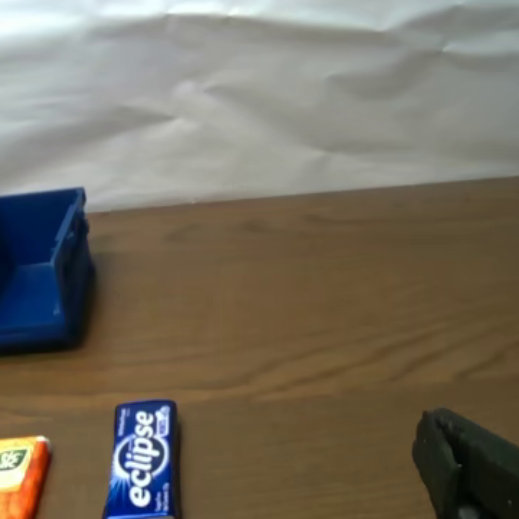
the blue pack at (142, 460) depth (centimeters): 25.9
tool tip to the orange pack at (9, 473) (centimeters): 21.7
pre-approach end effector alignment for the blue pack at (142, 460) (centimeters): left: 3.5; down: 14.4
